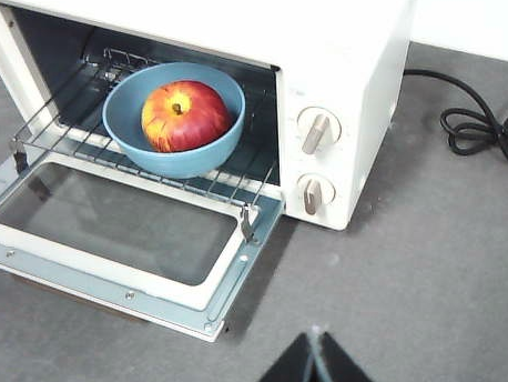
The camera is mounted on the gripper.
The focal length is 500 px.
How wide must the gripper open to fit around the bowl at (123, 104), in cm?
12.2
